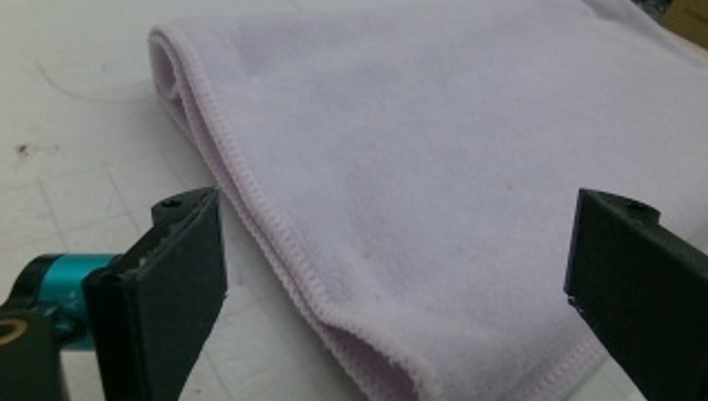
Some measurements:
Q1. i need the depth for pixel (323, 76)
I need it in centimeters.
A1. 20.7 centimeters

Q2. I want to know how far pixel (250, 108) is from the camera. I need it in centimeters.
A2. 18.0 centimeters

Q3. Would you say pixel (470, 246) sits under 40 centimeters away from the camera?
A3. yes

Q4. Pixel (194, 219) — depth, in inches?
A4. 3.3 inches

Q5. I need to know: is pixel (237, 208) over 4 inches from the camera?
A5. yes

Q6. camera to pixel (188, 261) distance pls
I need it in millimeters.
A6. 80 millimeters

